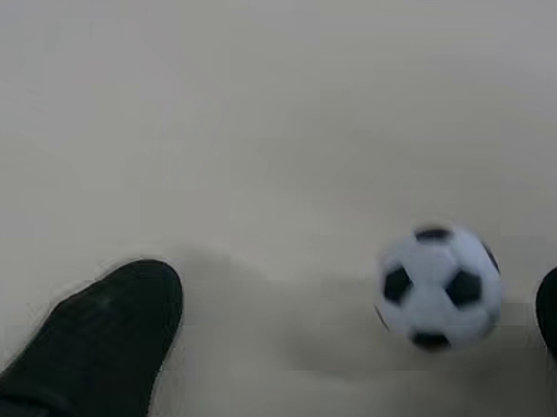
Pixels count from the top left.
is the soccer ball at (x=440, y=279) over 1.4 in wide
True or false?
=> false
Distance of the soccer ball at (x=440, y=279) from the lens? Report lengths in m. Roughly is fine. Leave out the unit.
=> 0.09
